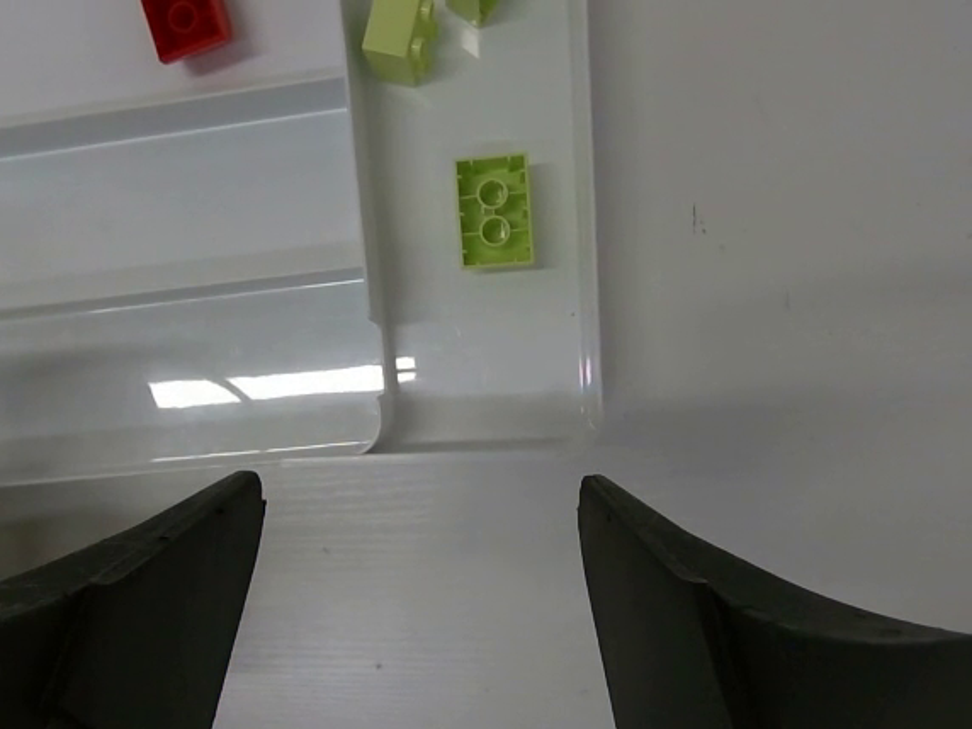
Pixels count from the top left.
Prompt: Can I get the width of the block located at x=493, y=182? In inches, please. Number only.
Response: 1.2

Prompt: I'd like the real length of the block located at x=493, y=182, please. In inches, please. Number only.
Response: 1.9

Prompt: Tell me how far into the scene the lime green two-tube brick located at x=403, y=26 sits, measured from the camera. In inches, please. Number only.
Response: 10.8

